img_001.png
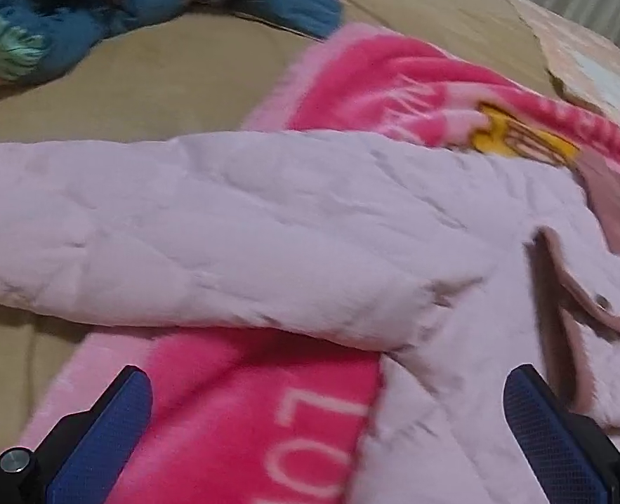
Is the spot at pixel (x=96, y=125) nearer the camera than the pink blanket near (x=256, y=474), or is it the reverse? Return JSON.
{"answer": "pink blanket near (x=256, y=474)"}
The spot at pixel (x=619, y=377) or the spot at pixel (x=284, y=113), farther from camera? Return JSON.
{"answer": "spot at pixel (x=284, y=113)"}
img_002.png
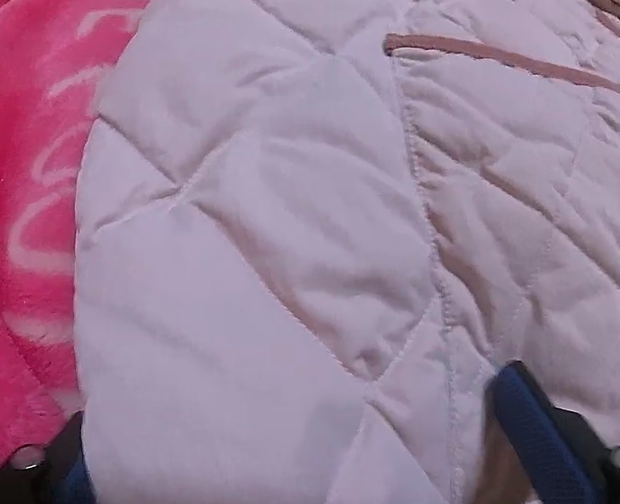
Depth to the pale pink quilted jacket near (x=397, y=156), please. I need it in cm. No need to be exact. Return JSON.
{"answer_cm": 12}
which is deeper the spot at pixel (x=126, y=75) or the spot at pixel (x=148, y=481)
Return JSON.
{"answer": "spot at pixel (x=126, y=75)"}
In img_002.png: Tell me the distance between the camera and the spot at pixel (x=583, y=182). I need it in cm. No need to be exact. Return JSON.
{"answer_cm": 12}
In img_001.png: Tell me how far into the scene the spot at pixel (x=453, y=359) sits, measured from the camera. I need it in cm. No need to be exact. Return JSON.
{"answer_cm": 23}
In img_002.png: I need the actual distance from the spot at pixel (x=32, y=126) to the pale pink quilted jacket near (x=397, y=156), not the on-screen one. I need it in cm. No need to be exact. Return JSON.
{"answer_cm": 13}
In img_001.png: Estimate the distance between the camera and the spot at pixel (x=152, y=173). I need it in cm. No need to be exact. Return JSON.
{"answer_cm": 29}
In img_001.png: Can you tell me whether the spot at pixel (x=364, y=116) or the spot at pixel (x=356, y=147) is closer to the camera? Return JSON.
{"answer": "spot at pixel (x=356, y=147)"}
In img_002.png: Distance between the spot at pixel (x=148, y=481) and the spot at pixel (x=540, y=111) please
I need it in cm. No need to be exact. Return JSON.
{"answer_cm": 16}
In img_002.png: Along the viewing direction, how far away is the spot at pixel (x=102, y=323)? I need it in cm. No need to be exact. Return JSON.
{"answer_cm": 9}
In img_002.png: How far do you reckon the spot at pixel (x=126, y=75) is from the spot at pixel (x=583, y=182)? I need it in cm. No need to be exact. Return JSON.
{"answer_cm": 15}
